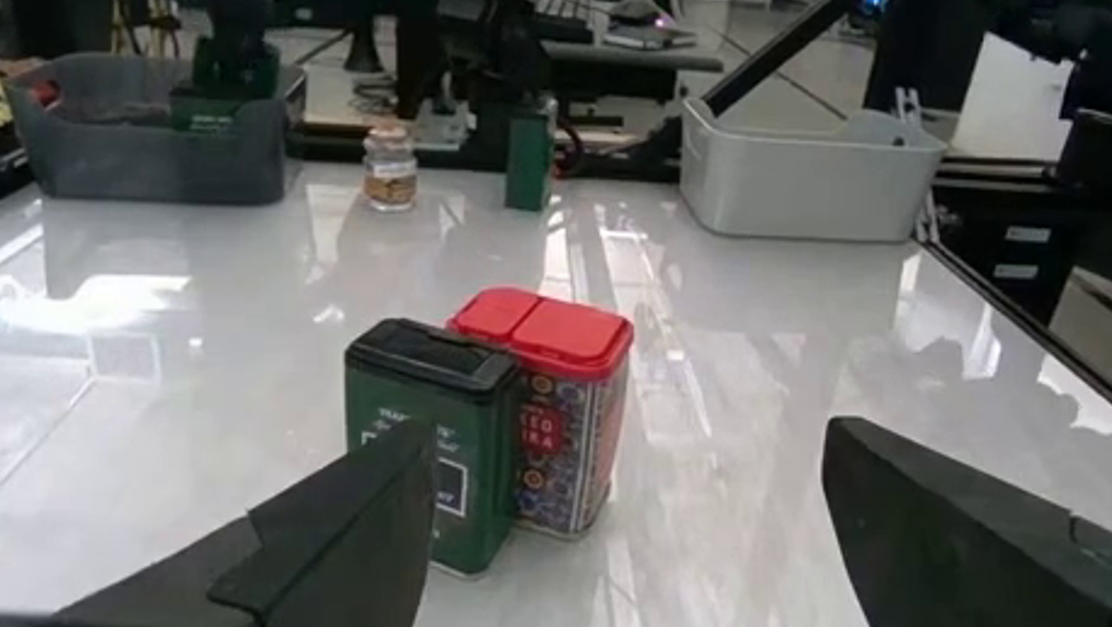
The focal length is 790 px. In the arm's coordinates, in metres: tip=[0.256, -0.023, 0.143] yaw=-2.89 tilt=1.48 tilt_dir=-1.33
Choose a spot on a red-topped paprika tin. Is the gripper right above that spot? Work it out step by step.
Red-topped paprika tin: pixel (569, 339)
Where the gripper would land: below the image
Gap right in the image: about -0.002 m
Gap up in the image: about 0.167 m
Image right, in the arm's axes = (cos(yaw), sin(yaw)) = (cos(-2.89), sin(-2.89)) = (-0.969, -0.249)
Image up, in the arm's axes = (-sin(yaw), cos(yaw)) = (0.249, -0.969)
Move = gap right * image right + gap up * image up = -0.002 * (-0.969, -0.249) + 0.167 * (0.249, -0.969) = (0.044, -0.161) m
New position = tip + move = (0.256, -0.023) + (0.044, -0.161) = (0.300, -0.184) m
Length of the move = sqrt(0.044^2 + (-0.161)^2) = 0.167 m
Lined up (within 0.02 m)? 0.167 >= 0.02, so no
